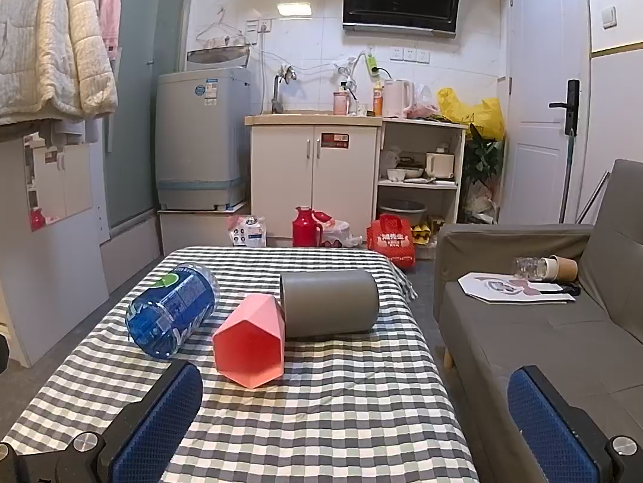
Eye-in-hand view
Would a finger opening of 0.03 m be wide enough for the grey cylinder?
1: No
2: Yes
1: No
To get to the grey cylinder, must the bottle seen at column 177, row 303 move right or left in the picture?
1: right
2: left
1: right
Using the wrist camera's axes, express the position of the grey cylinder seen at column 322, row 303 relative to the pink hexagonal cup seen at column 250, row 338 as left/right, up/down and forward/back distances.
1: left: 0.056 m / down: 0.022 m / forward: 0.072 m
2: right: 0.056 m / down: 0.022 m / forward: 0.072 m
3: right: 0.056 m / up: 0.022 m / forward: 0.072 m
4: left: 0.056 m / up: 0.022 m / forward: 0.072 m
3: right: 0.056 m / up: 0.022 m / forward: 0.072 m
